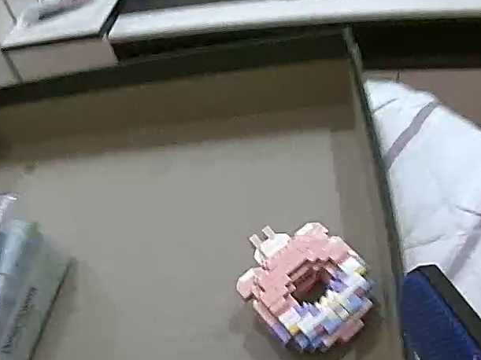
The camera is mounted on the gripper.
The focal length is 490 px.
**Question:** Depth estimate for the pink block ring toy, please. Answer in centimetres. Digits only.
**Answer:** 20.6

